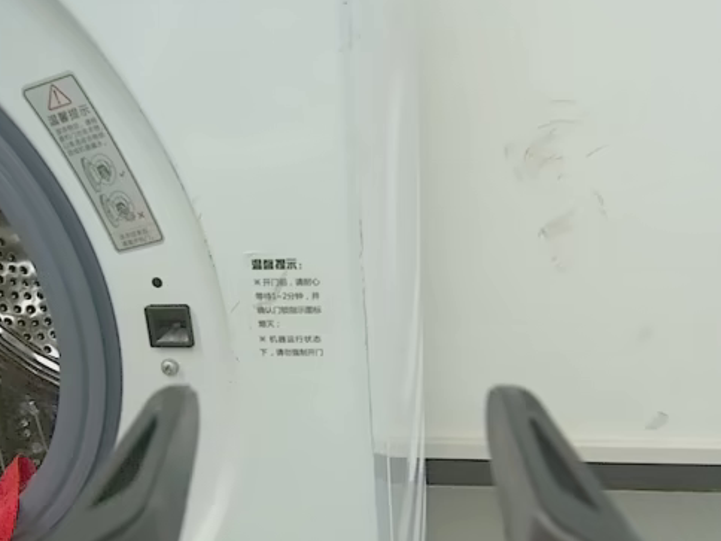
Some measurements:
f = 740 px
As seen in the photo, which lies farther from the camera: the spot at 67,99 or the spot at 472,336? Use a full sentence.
Comparing how far the spot at 67,99 and the spot at 472,336 are from the camera, the farther is the spot at 472,336.
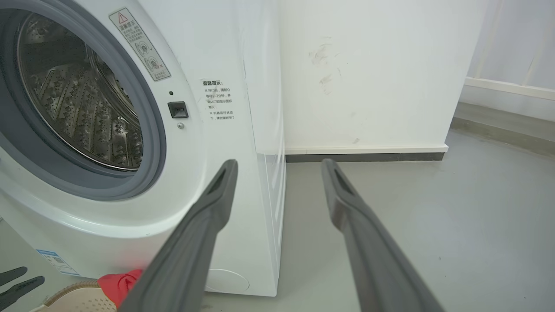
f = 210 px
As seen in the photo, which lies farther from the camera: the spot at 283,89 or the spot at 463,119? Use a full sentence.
Comparing how far the spot at 283,89 and the spot at 463,119 are from the camera, the farther is the spot at 463,119.
